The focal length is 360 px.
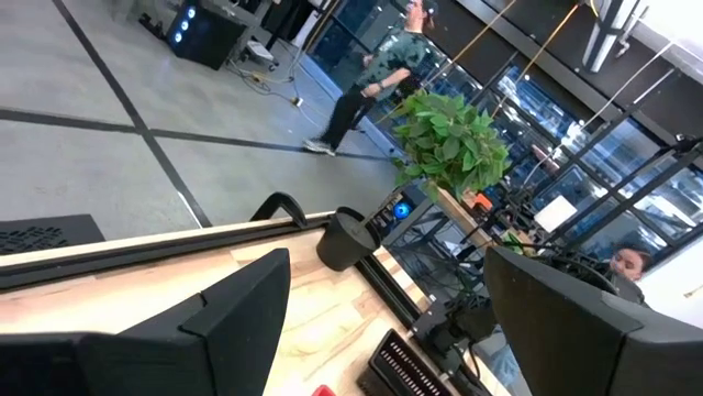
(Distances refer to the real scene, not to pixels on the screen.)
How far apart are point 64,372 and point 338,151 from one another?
14.035 ft

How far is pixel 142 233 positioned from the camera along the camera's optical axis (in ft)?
5.216

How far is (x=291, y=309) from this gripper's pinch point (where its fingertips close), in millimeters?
524

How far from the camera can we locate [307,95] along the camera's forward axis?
4.935m

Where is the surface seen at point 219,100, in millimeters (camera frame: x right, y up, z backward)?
(-1183, 880, -3093)

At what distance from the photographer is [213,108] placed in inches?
115.36

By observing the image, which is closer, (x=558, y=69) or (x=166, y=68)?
(x=166, y=68)

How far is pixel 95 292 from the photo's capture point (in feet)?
1.329

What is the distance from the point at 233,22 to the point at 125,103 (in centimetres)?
143.1

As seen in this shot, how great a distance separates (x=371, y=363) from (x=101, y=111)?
7.154 ft

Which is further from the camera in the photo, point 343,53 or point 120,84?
point 343,53

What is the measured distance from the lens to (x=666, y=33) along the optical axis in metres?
3.617

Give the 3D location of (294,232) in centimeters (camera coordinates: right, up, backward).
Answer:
(-12.8, -6.6, -76.6)

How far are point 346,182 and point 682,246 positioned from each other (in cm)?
384.0

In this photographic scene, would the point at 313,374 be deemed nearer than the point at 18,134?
Yes

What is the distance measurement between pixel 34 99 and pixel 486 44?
4316 mm

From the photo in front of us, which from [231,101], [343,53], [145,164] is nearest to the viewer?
[145,164]

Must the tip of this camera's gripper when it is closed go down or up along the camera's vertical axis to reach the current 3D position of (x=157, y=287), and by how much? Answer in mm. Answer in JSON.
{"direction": "down", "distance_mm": 93}

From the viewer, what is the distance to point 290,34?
464.0 centimetres

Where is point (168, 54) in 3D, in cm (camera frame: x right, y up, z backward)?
(-161.8, 127.8, -306.8)

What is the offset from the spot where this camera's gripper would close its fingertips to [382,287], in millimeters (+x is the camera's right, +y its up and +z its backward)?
(54, -178, -710)

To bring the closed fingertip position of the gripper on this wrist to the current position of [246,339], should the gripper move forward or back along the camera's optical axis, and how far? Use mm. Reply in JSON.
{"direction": "back", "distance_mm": 36}

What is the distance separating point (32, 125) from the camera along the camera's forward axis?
1.601 meters

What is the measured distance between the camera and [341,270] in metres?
0.773

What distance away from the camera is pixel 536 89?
415.6cm

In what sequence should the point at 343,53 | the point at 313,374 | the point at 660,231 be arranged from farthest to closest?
the point at 343,53 > the point at 660,231 > the point at 313,374

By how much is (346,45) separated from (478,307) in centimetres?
494.8
